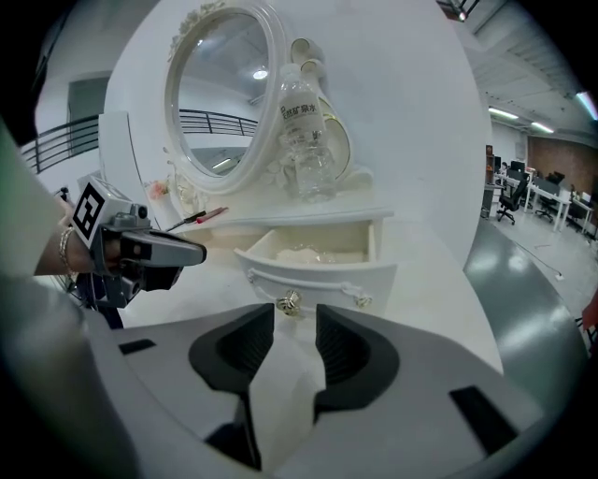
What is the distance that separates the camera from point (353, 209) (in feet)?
0.53

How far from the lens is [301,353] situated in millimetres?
122

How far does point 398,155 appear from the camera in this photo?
224 millimetres

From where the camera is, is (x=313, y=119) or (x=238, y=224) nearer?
(x=313, y=119)

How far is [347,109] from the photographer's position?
0.711 ft

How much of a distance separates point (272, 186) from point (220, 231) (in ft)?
0.91

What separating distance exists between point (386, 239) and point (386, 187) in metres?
0.11

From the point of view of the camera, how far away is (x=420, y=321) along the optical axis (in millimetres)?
112

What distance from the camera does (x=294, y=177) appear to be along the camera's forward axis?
29.1 cm

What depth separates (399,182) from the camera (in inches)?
9.76

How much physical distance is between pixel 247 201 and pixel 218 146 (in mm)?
5614

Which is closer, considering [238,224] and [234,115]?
[238,224]

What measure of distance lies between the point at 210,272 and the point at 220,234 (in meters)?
0.23

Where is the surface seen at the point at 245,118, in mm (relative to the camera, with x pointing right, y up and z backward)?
(-2135, 4753, -4510)

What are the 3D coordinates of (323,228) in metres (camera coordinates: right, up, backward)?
(0.035, 0.011, -0.190)

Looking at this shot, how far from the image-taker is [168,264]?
5.08 inches

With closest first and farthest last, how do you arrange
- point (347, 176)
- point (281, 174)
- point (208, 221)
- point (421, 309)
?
point (421, 309)
point (347, 176)
point (281, 174)
point (208, 221)

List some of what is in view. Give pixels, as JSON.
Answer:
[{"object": "small metal knob", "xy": [288, 302]}]
